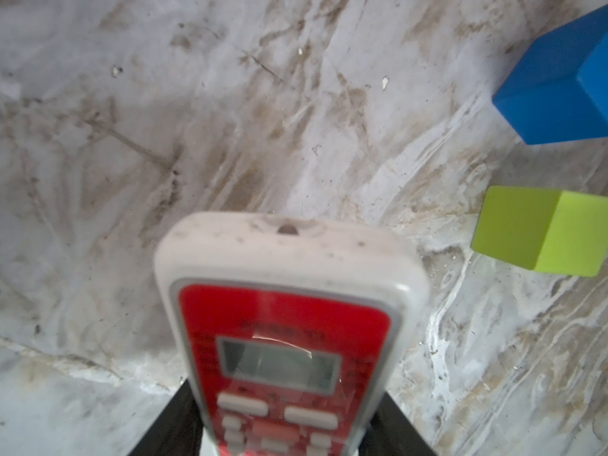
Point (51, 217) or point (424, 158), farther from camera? Point (424, 158) is deeper.
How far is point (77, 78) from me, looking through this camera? Close to 8.6 centimeters.
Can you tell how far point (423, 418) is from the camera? The camera is 15.3 centimeters from point (423, 418).
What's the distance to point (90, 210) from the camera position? The camera is 9.4 centimeters from point (90, 210).
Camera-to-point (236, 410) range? It's 6.8 centimeters away.
